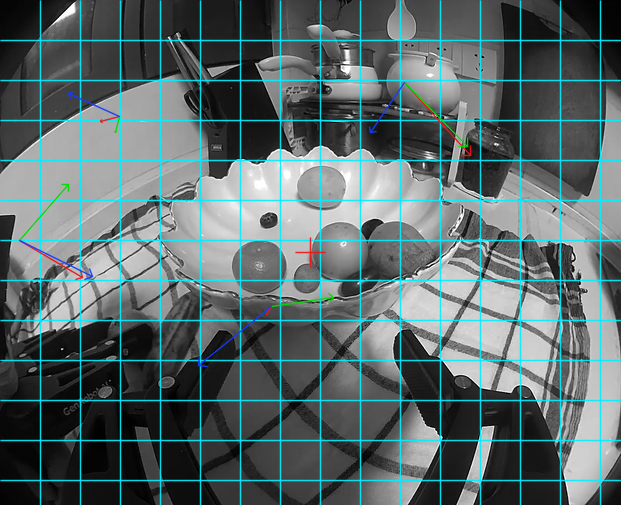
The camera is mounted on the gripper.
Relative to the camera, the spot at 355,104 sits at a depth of 40 cm.
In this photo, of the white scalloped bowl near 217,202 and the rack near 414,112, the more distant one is the rack.
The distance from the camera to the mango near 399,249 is 17 cm.
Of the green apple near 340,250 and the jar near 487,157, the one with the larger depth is the jar.
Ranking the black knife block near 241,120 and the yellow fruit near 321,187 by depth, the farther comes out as the black knife block.
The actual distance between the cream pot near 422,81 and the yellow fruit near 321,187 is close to 32 cm.
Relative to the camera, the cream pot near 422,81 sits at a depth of 31 cm.
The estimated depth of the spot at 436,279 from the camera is 22 cm.
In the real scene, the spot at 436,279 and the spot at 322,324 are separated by 12 cm, point to point.
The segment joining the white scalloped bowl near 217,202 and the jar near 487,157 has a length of 44 cm.
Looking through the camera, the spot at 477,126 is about 31 cm away.
